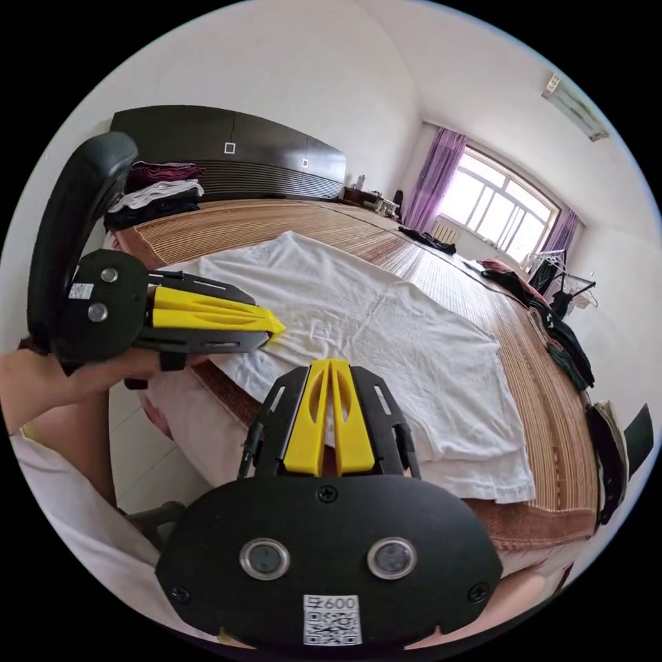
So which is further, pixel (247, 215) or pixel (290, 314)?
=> pixel (247, 215)
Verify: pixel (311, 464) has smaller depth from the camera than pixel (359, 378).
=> yes
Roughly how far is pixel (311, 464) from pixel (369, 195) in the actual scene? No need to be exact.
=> 282 centimetres
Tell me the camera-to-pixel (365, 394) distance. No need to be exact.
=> 9 centimetres
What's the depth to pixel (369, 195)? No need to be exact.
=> 208 centimetres
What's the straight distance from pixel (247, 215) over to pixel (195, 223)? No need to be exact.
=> 22 centimetres
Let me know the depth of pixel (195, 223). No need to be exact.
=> 46 centimetres
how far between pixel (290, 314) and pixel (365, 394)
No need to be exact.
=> 20 centimetres
